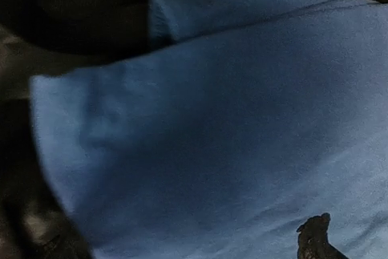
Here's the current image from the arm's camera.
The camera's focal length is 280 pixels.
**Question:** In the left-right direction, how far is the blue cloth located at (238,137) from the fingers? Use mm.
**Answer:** Right 21 millimeters.

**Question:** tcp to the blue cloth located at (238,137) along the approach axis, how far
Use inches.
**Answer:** About 1.3 inches.

